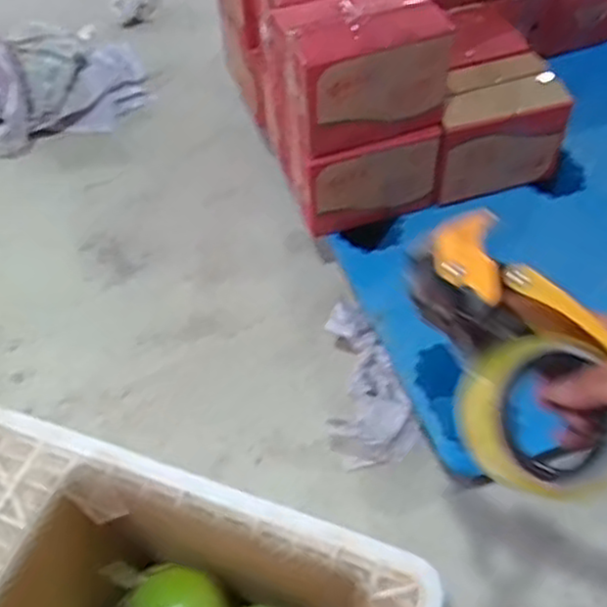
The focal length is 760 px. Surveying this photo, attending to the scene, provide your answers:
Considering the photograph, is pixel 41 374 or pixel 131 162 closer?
pixel 41 374

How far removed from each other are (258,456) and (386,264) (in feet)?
1.427

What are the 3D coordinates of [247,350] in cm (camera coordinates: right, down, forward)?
(-11.1, 9.4, 149.7)

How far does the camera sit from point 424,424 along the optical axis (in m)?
1.346

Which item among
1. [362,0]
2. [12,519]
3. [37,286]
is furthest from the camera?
[37,286]

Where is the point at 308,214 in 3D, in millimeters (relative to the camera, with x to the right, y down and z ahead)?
(11, -176, 1506)

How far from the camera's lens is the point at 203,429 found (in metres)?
1.403

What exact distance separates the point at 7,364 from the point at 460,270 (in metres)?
1.269

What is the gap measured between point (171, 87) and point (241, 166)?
0.276 m

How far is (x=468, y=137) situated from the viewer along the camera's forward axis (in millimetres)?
1420

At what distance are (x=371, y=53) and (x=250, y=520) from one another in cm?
80.6

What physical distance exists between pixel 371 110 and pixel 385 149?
0.328 ft

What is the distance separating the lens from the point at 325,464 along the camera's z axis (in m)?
1.339

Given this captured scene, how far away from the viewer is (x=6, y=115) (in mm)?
1816

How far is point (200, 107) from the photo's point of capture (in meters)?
2.095

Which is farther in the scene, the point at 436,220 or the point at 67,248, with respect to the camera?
the point at 67,248

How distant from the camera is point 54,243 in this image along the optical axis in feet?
5.687

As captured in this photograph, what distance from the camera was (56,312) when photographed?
158.5cm

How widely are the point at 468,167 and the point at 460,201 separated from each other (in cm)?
7.2

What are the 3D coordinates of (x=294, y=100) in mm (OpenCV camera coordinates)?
(-16, -348, 1296)

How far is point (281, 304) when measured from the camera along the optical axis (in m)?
1.533

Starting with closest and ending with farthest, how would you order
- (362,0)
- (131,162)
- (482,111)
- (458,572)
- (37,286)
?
(458,572) < (362,0) < (482,111) < (37,286) < (131,162)

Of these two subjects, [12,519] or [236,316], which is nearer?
[12,519]
